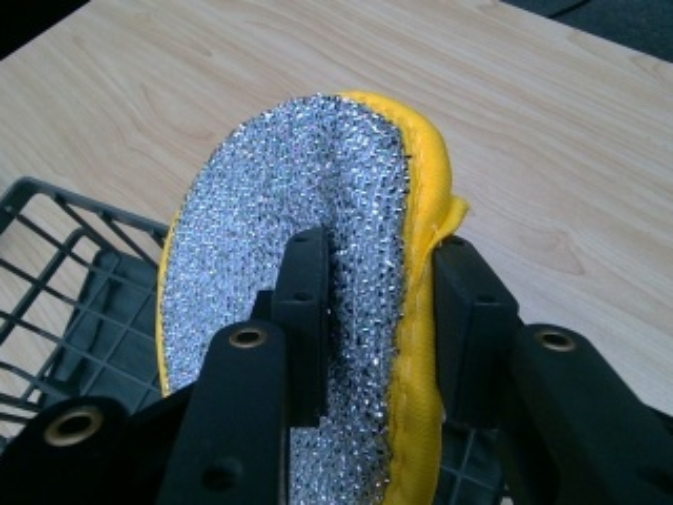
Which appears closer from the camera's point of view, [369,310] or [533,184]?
[369,310]

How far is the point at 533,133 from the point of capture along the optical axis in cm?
29.8

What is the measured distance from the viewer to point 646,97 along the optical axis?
0.981ft

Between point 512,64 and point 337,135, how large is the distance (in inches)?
10.83

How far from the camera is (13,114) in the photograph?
38.3 centimetres

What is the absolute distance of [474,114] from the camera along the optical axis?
0.313 metres

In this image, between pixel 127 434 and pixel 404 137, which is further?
pixel 404 137

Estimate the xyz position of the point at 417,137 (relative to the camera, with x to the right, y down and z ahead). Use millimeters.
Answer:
(18, -26, 104)

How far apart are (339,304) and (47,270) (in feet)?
0.645

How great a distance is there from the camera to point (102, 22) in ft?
1.403

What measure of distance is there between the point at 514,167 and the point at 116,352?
0.834 feet

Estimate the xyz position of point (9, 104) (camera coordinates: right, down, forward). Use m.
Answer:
(-0.281, -0.128, 0.391)

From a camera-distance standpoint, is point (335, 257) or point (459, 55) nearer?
point (335, 257)

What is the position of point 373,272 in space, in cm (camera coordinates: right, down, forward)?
(0.7, 0.4, 9.3)

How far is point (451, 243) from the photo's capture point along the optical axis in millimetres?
97

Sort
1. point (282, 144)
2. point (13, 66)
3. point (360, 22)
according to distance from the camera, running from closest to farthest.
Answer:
point (282, 144)
point (360, 22)
point (13, 66)

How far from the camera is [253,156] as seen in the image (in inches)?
5.33

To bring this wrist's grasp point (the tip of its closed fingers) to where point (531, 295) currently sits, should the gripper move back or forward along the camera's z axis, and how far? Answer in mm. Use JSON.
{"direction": "forward", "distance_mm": 135}

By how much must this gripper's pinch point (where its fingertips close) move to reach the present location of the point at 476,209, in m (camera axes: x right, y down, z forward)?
(0.076, -0.033, 0.165)

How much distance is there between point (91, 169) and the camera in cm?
33.9

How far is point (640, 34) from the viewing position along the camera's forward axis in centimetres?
124.2

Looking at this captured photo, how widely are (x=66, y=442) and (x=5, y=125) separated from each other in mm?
424

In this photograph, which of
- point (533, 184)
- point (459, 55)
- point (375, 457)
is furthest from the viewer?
point (459, 55)

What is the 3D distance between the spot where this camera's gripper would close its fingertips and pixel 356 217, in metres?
0.021

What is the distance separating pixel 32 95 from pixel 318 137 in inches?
15.41

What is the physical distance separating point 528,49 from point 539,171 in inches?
4.40

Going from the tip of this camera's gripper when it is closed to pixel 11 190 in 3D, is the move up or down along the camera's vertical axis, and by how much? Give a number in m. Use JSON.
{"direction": "up", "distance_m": 0.033}
